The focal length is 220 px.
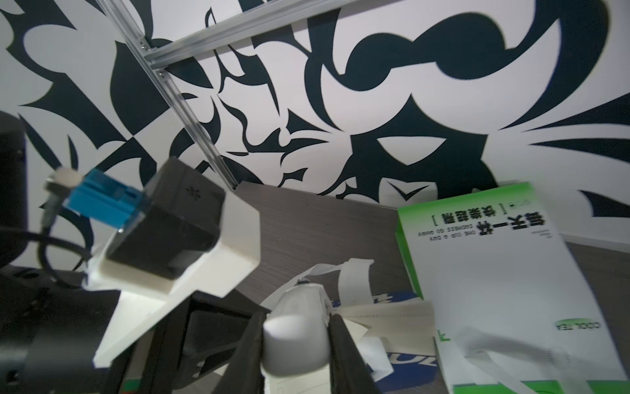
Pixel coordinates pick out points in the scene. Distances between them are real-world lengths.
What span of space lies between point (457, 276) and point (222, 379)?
0.37m

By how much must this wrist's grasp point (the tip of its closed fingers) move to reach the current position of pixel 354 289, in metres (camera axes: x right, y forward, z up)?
(0.040, 0.082, -0.018)

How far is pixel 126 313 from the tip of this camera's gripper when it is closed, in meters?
0.08

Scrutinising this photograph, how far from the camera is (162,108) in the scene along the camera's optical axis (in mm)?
592

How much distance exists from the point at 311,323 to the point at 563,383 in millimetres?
396

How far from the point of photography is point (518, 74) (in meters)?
0.29

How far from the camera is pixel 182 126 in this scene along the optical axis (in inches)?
25.25

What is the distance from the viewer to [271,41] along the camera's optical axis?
403 mm

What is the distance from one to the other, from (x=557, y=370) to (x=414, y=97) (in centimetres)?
38.3

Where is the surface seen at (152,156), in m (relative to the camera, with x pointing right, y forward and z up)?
(-0.405, 0.592, 0.105)

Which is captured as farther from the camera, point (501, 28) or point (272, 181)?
point (272, 181)

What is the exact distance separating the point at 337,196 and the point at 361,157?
144mm

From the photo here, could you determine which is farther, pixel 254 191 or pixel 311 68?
pixel 254 191

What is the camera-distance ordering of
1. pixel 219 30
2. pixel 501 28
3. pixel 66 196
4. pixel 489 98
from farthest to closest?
pixel 219 30, pixel 489 98, pixel 501 28, pixel 66 196

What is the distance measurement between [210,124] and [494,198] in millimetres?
675

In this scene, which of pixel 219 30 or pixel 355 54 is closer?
pixel 355 54

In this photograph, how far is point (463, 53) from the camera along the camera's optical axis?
297 millimetres

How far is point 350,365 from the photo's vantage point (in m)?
0.07

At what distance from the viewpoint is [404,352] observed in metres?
0.17

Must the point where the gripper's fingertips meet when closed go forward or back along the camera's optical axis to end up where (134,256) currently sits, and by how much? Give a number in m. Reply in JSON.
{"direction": "back", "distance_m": 0.021}

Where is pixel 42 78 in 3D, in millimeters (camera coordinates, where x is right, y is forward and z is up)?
(-495, 417, 213)

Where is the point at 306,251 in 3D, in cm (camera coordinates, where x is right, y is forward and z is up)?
(0.6, 52.1, -11.5)

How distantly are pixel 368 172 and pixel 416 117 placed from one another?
0.505 feet

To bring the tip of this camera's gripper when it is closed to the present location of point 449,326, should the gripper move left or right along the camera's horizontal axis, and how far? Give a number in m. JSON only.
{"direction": "right", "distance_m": 0.204}

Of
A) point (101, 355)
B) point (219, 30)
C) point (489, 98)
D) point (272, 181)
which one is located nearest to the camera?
point (101, 355)

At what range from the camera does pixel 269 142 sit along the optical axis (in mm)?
588

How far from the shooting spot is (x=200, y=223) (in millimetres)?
75
